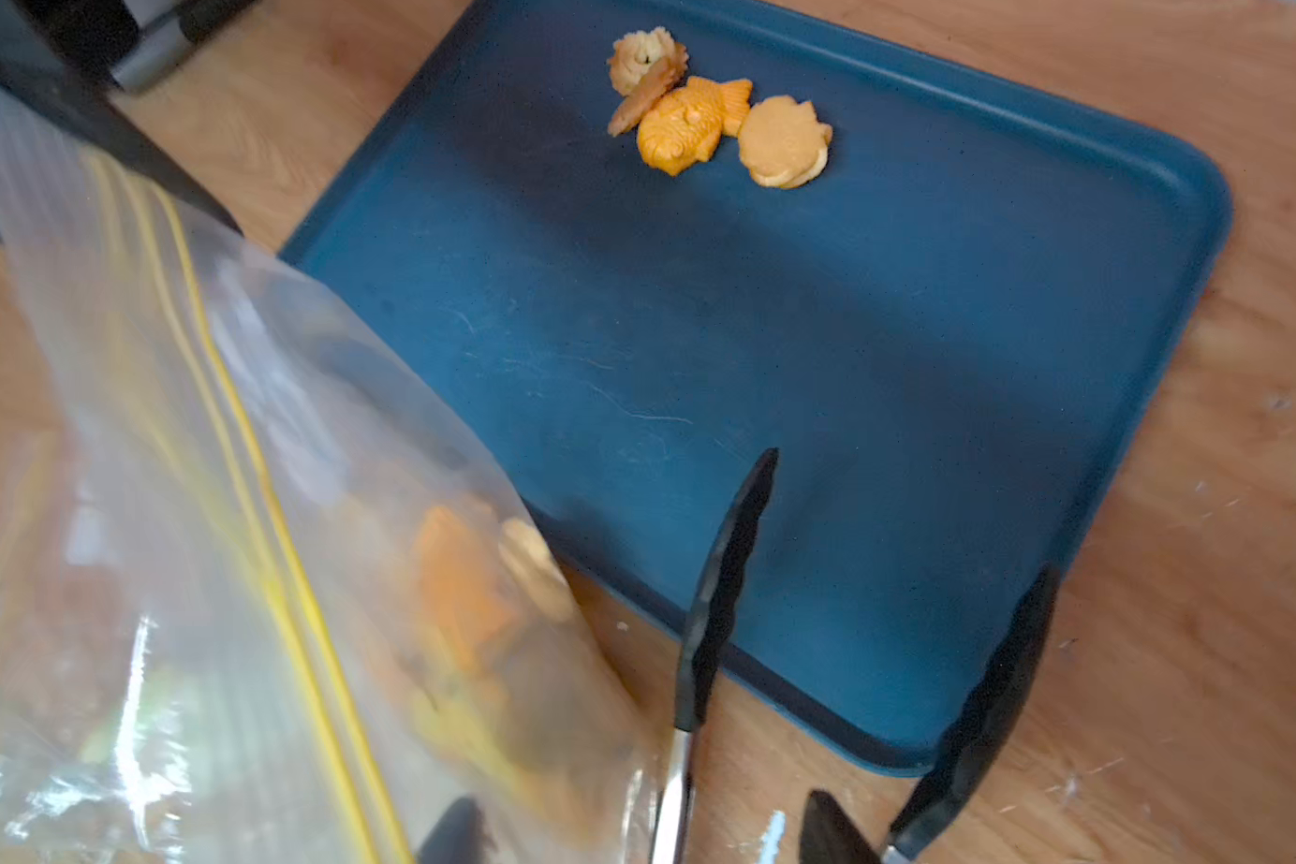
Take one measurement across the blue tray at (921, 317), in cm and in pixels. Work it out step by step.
True size ≈ 39.5 cm
Edges: (439, 45), (1096, 505)
Size in the image = √((1096 - 439)² + (505 - 45)²) = 802 px
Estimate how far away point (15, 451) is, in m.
0.343
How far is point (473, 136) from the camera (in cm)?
34.4
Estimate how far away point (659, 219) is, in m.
0.306
